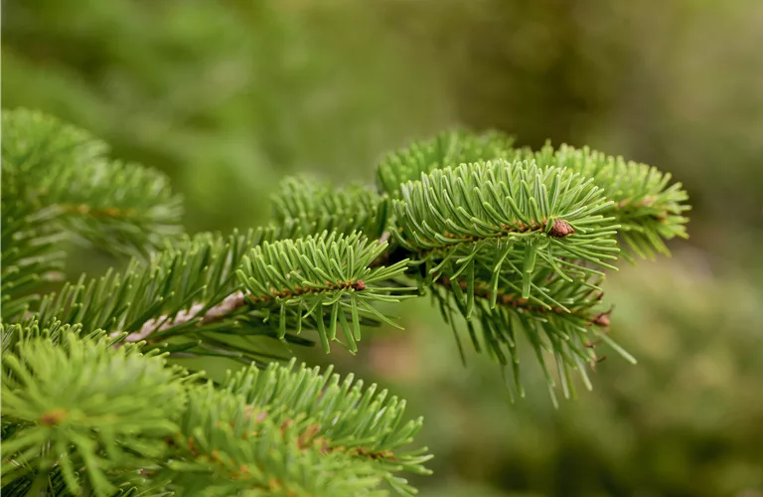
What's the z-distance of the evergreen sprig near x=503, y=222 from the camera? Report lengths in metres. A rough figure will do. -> 0.28
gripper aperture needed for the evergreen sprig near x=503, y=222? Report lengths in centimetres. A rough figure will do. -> 4
